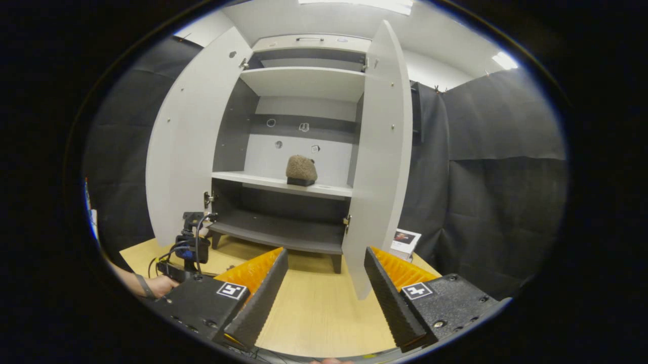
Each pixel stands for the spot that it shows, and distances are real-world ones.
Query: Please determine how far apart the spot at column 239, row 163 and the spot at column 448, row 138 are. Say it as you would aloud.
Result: One hundred forty-seven centimetres.
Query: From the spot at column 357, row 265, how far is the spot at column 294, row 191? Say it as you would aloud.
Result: Forty-seven centimetres.
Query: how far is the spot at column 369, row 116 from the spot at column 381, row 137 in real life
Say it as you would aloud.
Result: Thirteen centimetres.
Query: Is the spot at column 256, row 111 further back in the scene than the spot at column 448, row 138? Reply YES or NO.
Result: NO.
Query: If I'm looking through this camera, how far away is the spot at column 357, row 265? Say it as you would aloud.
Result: Twenty-eight centimetres.
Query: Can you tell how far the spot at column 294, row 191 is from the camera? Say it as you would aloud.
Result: Sixty-eight centimetres.
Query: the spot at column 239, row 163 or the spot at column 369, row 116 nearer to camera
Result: The spot at column 369, row 116.
